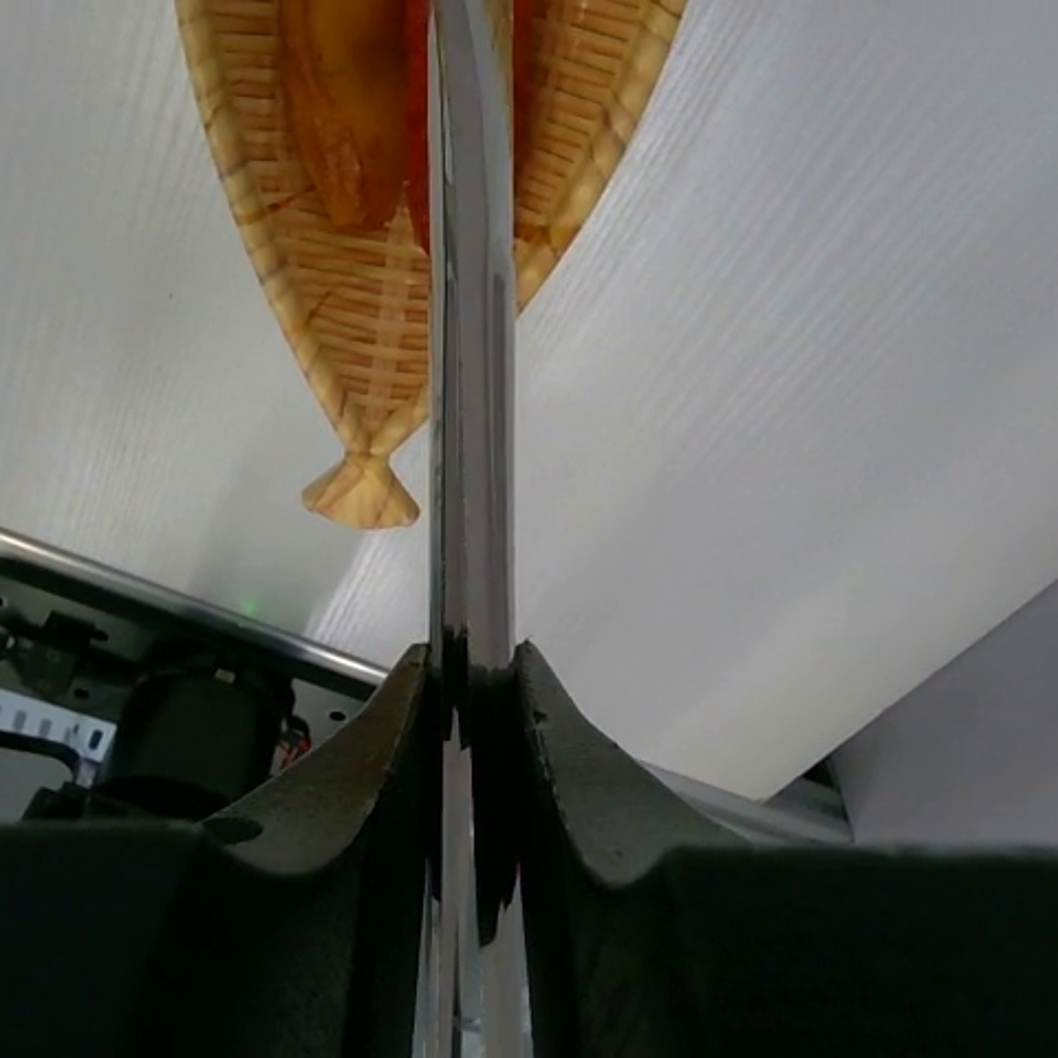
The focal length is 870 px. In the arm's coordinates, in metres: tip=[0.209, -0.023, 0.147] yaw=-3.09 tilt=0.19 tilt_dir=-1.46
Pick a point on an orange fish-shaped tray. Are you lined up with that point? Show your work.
Orange fish-shaped tray: at (349, 287)
Going straight down, the gripper lands at: (484, 311)
Gap right in the picture ≈ -0.031 m
Gap up in the picture ≈ 0.026 m
Picture right, in the arm's axes = (cos(yaw), sin(yaw)) = (cos(-3.09), sin(-3.09)) = (-0.999, -0.052)
Picture up, in the arm's axes = (-sin(yaw), cos(yaw)) = (0.052, -0.999)
Move = gap right * picture right + gap up * picture up = -0.031 * (-0.999, -0.052) + 0.026 * (0.052, -0.999) = (0.032, -0.024) m
Target = tip + move = (0.209, -0.023) + (0.032, -0.024) = (0.241, -0.047) m
Length of the move = sqrt(0.032^2 + (-0.024)^2) = 0.040 m
Lined up (within 0.02 m)? 0.040 >= 0.02, so no
